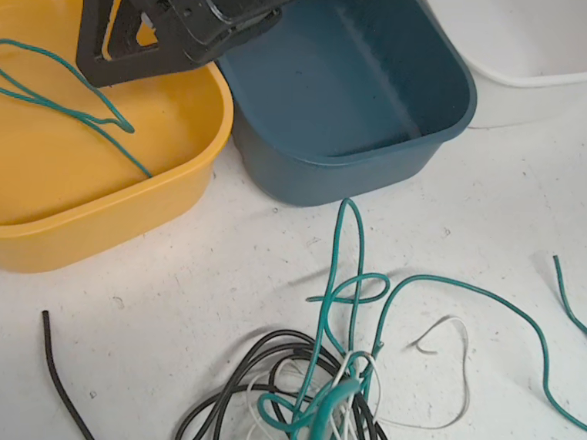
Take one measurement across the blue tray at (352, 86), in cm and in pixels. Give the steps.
Real size ≈ 17.1 cm
Opposite edges: (243, 161), (440, 30)
Apparent size = √((440 − 243)² + (161 − 30)²) = 237 px
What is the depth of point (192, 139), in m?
0.356
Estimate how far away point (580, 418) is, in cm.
32.4
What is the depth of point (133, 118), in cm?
36.4
